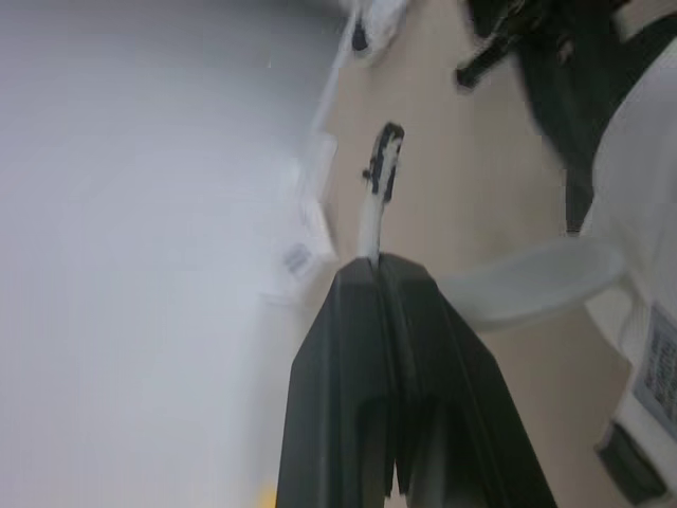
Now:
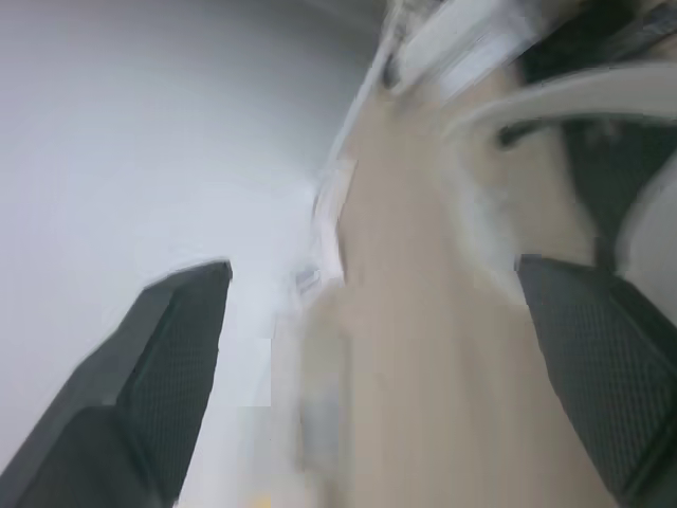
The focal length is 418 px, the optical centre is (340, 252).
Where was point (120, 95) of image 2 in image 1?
[84, 73]
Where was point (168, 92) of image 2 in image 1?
[136, 68]
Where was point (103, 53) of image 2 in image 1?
[62, 28]
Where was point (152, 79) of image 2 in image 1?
[118, 55]
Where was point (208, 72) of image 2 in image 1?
[177, 44]
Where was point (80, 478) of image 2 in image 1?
on the gripper
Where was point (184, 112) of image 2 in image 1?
[154, 88]
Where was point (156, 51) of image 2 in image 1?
[119, 24]
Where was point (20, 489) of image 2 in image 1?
on the gripper
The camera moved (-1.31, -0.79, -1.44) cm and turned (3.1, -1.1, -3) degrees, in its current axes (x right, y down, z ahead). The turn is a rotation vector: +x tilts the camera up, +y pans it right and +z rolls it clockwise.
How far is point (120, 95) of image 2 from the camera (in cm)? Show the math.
In image 1: (84, 73)
Lens distortion: small
Corrected for the turn = (84, 73) rotated by (-3.1, 1.1, 3) degrees = (109, 89)
Shift in x = 109 − 120 = -11 px
Pixels from centre = 109 − 340 = -231 px
Depth = (focal length × move right − pixels from centre × move ahead) / shift = (418 × (-1.31) − (-231) × (-1.44)) / (-11) = (-547.58 − 332.64) / (-11) = -880.22 / (-11) = 80.0 cm
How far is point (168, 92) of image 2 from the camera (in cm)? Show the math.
In image 1: (136, 68)
Lens distortion: small
Corrected for the turn = (136, 68) rotated by (-3.1, 1.1, 3) degrees = (159, 86)
Shift in x = 159 − 168 = -9 px, too small to triangulate
Depth by eye ≈ 83.8 cm
